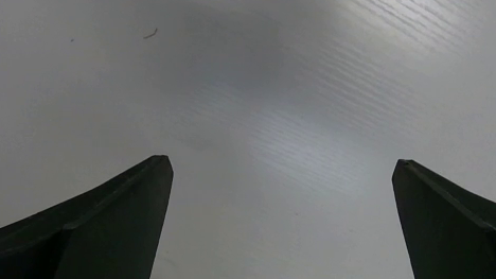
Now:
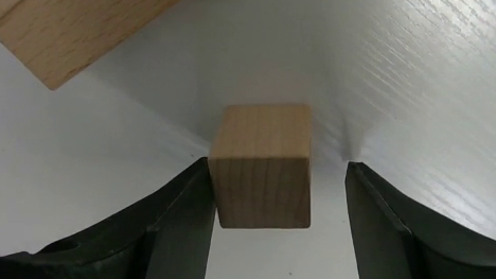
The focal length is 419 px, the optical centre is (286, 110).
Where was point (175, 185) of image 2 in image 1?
on the gripper
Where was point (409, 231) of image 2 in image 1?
on the gripper
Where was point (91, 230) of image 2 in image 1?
on the gripper
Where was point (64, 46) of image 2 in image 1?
out of view
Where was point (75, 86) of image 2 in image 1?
out of view
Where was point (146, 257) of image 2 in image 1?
on the gripper
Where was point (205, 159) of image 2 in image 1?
on the gripper
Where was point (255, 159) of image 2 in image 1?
out of view
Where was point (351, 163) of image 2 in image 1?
on the gripper
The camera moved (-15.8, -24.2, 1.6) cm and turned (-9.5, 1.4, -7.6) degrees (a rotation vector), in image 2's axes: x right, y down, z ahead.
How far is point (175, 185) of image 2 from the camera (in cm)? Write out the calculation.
Same point in image 1: it moves with the camera, so can't triangulate
Depth: about 11.4 cm
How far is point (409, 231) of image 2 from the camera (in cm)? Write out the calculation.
Same point in image 1: it moves with the camera, so can't triangulate
Depth: about 8.2 cm
